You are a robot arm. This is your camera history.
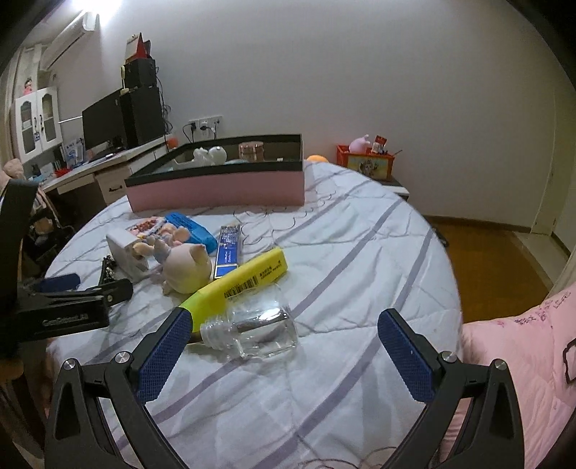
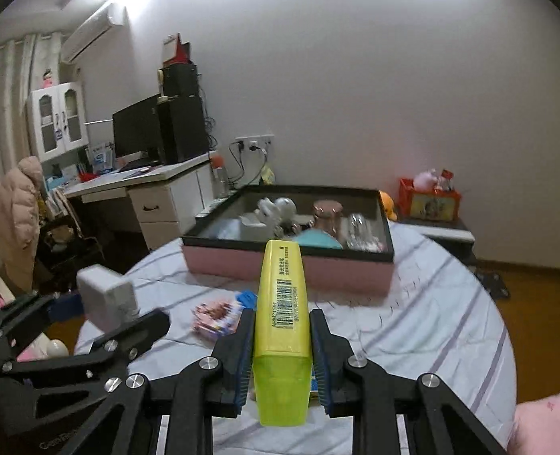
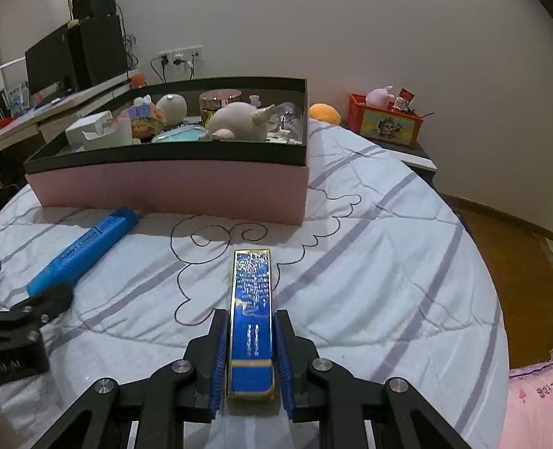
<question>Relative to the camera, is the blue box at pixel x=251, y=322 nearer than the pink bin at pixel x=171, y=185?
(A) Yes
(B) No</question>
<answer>A</answer>
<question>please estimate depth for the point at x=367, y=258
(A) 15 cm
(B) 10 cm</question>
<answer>A</answer>
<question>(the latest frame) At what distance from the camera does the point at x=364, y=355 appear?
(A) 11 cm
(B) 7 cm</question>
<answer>A</answer>
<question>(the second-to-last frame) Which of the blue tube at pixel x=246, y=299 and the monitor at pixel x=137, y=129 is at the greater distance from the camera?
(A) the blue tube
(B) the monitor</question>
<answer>B</answer>
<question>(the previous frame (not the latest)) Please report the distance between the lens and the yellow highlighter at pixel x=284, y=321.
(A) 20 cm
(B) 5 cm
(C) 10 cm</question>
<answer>C</answer>
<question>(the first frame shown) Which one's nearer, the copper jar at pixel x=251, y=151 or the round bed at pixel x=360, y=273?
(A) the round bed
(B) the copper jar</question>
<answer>A</answer>
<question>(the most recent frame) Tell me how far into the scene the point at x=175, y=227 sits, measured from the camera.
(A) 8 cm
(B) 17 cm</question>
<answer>B</answer>
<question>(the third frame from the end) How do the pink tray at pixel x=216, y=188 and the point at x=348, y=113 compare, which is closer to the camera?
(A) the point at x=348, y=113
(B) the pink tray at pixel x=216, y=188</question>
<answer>B</answer>
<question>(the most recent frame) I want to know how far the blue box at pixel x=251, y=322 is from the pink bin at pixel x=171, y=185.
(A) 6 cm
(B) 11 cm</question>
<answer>B</answer>
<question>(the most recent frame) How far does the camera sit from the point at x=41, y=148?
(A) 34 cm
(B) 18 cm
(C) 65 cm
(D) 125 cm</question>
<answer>B</answer>
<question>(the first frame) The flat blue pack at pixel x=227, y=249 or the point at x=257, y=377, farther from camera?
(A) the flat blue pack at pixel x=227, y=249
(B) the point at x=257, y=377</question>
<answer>A</answer>
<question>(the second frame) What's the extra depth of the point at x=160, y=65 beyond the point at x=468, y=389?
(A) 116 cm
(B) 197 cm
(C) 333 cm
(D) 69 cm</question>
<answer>A</answer>
